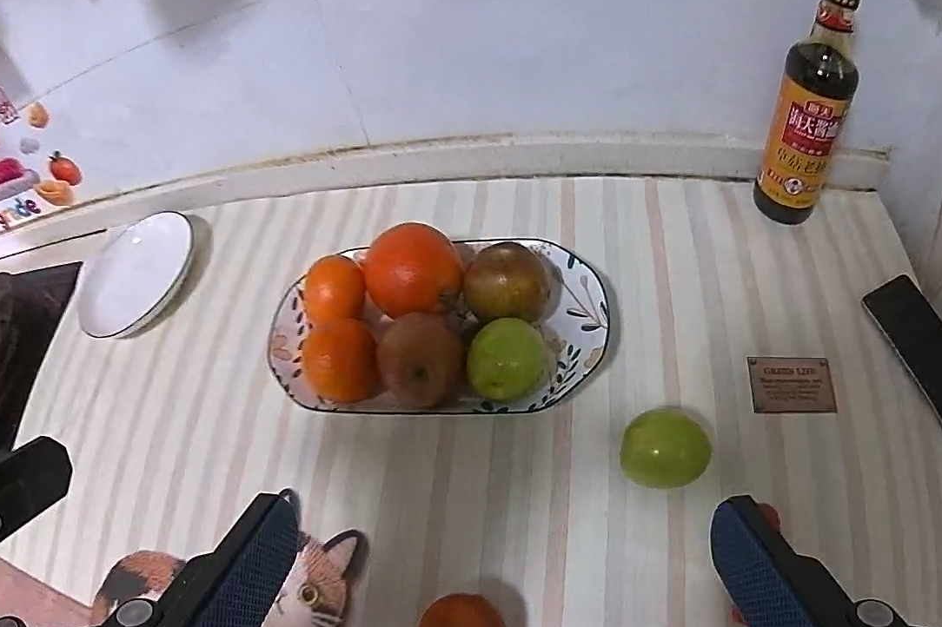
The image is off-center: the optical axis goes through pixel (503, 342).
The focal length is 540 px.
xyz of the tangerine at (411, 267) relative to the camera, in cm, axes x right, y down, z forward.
[-6.7, -6.0, 38.4]
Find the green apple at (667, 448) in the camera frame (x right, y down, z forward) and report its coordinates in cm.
[10.3, 6.1, 32.5]
